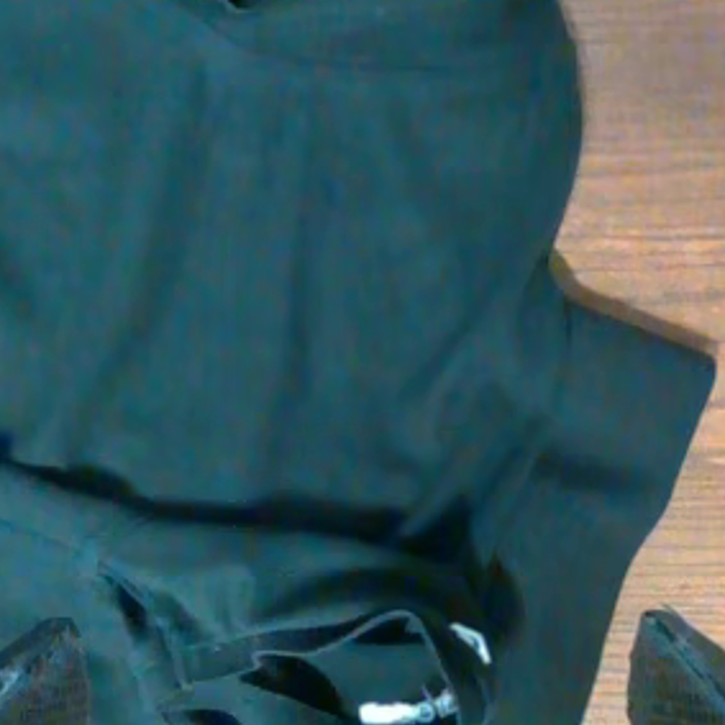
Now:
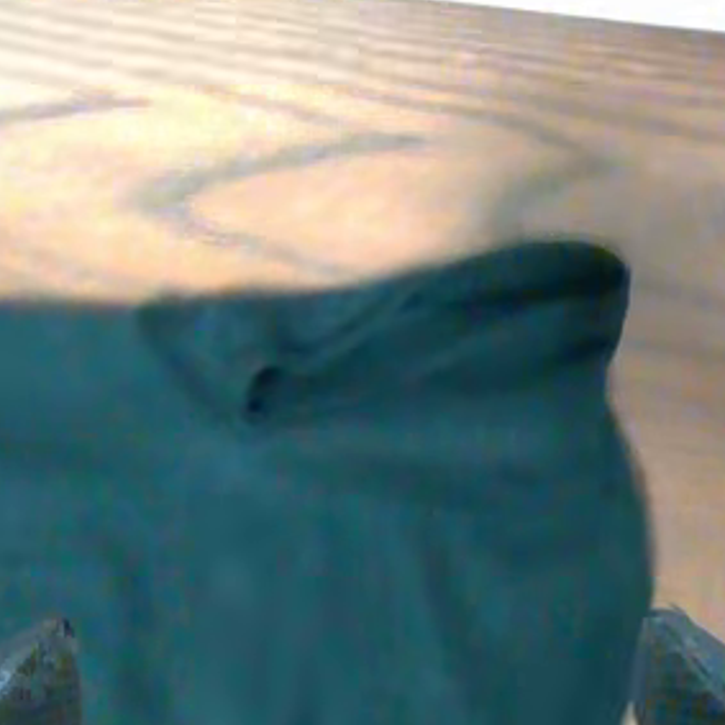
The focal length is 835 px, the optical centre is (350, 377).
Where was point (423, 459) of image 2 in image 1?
[385, 34]
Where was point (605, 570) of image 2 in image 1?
[545, 108]
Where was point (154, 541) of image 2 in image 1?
[164, 132]
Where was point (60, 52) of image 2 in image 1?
out of view
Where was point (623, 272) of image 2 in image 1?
out of view
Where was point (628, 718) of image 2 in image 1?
[569, 224]
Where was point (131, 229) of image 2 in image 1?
out of view
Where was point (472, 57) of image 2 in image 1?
out of view
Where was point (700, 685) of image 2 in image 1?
on the gripper
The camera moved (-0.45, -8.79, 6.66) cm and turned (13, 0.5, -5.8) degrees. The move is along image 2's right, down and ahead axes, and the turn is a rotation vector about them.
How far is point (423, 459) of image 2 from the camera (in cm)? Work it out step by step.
Match in image 1: (385, 34)
Lens distortion: small
Without the rotation = (385, 34) rotated by (-13, -0.5, 5.8) degrees = (399, 244)
Disparity in y = 244 - 459 = -215 px
Pixels from centre = 244 - 377 = -133 px
Depth = (focal length * move down - pixels from centre * move ahead) / disparity = (835 * (-8.79) - (-133) * 6.66) / (-215) = (-7339.65 - (-885.78)) / (-215) = -6453.87 / (-215) = 30.0 cm
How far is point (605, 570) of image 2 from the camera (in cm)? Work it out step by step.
Match in image 1: (545, 108)
Lens distortion: small
Without the rotation = (545, 108) rotated by (-13, -0.5, 5.8) degrees = (545, 326)
Disparity in y = 326 - 570 = -244 px
Pixels from centre = 326 - 377 = -51 px
Depth = (focal length * move down - pixels from centre * move ahead) / disparity = (835 * (-8.79) - (-51) * 6.66) / (-244) = (-7339.65 - (-339.66)) / (-244) = -6999.99 / (-244) = 28.7 cm
